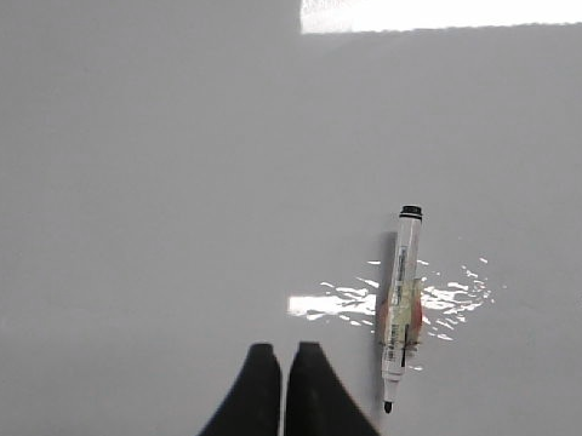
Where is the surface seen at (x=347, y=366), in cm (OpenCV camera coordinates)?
(3.8, 10.1, 41.0)

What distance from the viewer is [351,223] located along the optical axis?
0.43 metres

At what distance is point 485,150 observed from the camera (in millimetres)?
446

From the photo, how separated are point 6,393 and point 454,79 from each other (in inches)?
15.08

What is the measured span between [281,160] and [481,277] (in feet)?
0.54

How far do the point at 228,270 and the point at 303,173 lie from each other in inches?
3.49

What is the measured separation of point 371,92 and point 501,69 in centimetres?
10.2

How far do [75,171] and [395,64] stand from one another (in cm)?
24.8

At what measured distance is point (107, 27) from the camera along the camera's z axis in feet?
1.46

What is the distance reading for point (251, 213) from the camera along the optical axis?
42.5 centimetres

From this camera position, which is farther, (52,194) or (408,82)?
(408,82)

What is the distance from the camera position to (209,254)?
1.368 feet

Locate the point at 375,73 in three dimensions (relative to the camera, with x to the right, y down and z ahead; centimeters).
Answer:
(6.3, -10.9, 45.2)

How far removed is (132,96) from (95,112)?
0.03 meters

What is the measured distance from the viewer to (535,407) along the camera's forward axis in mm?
415

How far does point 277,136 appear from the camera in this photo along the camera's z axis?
1.433 ft

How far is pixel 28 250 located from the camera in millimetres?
409

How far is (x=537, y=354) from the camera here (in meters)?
0.42

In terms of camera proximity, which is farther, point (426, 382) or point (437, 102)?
point (437, 102)

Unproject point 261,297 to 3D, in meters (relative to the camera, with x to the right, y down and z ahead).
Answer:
(-0.021, 0.055, 0.414)
